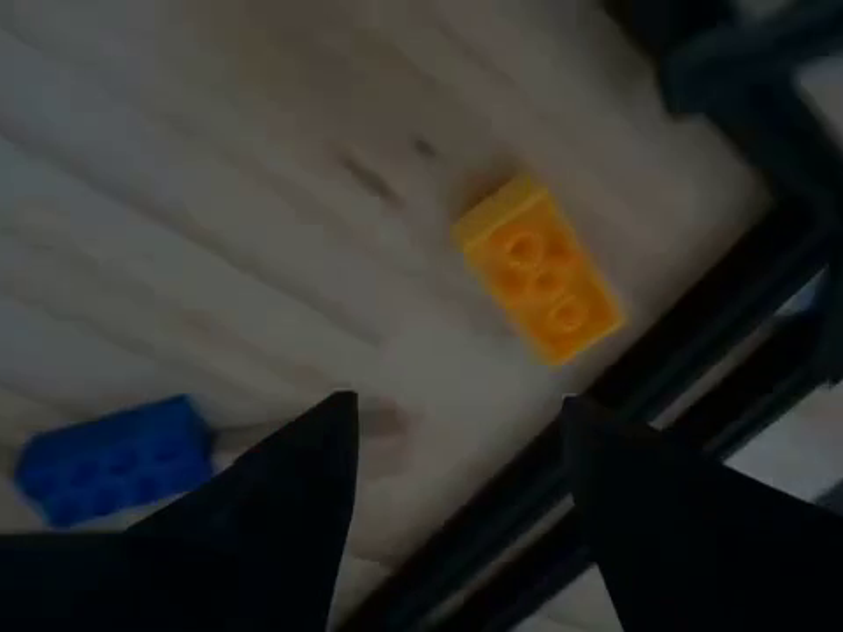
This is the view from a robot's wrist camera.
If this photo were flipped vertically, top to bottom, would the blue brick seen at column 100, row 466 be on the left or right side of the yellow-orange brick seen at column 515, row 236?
left
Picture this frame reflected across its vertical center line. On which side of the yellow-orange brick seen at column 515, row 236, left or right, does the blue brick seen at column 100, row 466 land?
right
